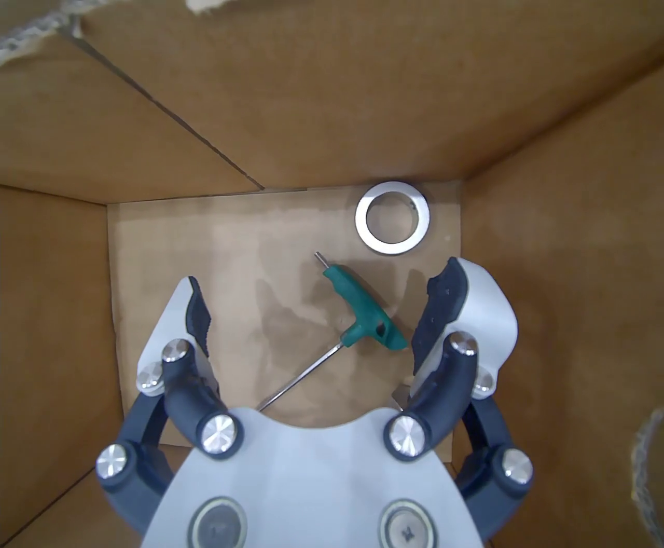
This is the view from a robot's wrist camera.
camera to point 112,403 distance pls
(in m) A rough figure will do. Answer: It's 0.21m away.
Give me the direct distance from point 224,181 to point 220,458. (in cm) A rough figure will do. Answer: Somewhere around 16cm.
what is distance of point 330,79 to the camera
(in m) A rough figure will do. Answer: About 0.08m.
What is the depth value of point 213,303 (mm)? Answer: I'd say 205mm.
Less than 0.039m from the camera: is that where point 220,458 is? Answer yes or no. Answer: No.
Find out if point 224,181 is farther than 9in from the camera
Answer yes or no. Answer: No.
